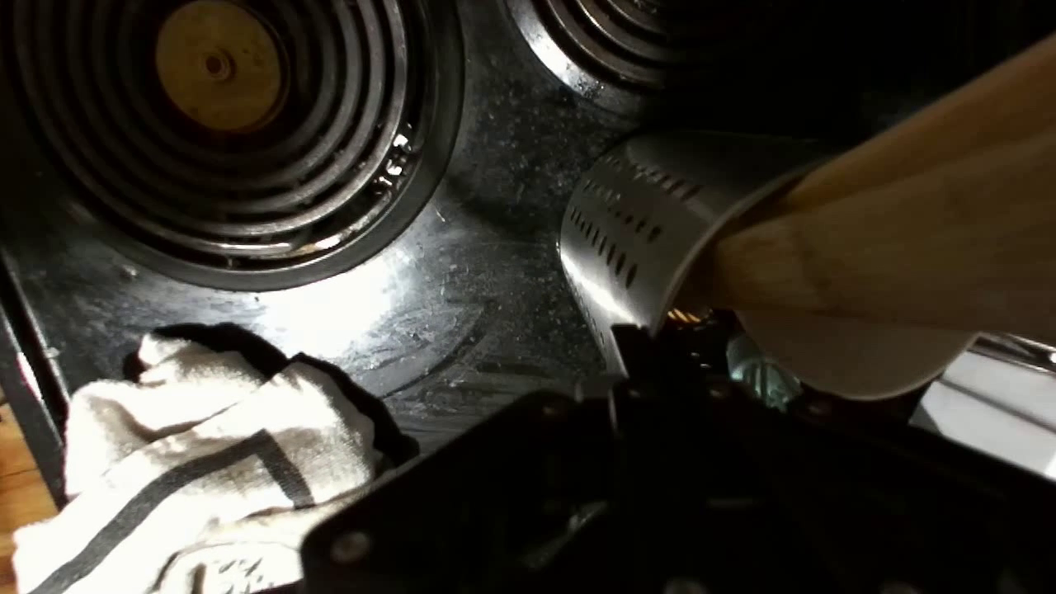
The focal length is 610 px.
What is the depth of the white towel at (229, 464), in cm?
31.3
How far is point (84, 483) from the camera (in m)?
0.314
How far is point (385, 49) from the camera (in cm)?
29.6
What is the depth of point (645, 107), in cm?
31.6
